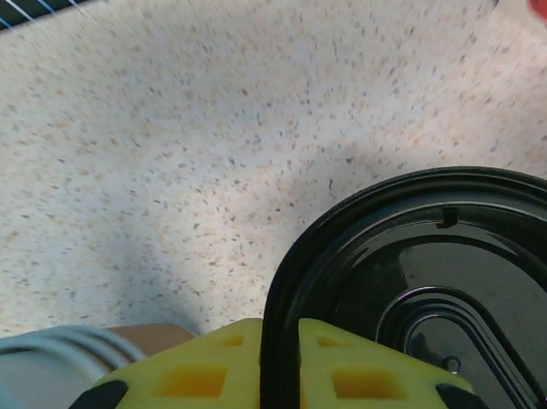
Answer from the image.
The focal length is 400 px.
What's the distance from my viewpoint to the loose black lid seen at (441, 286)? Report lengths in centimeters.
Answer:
9.8 centimetres.
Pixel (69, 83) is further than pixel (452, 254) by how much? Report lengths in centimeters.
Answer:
18.6 centimetres.
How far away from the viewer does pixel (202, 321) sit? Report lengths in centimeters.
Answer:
24.2 centimetres.
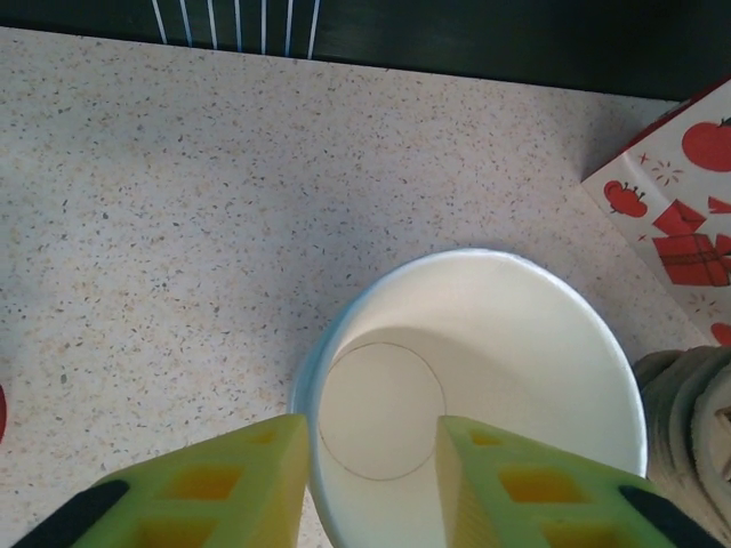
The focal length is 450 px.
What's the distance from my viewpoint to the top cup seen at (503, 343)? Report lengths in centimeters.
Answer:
15.2 centimetres.
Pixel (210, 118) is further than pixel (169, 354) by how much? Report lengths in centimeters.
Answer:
4.9 centimetres.
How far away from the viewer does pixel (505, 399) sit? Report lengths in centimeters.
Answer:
16.2 centimetres.
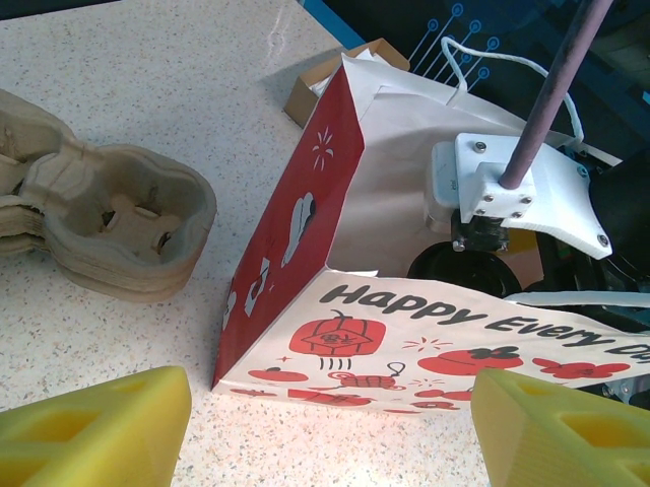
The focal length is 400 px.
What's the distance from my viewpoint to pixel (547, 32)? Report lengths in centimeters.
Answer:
52.7 centimetres.
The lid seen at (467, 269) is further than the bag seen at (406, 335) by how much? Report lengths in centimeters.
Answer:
9.4 centimetres.
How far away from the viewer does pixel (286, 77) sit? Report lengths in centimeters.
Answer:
55.9 centimetres.
